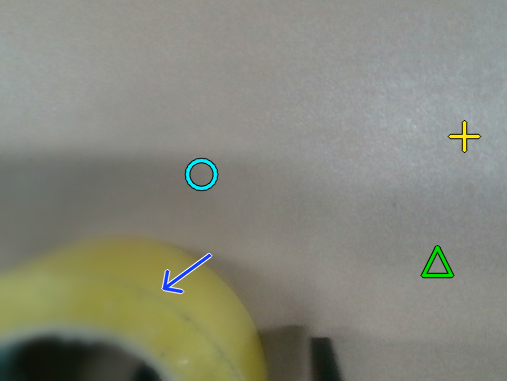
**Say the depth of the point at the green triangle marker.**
158 millimetres

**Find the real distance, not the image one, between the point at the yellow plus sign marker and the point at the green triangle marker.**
45 millimetres

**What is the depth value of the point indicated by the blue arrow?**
121 millimetres

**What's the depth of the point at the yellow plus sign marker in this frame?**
155 millimetres

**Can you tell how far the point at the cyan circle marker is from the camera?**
158 millimetres

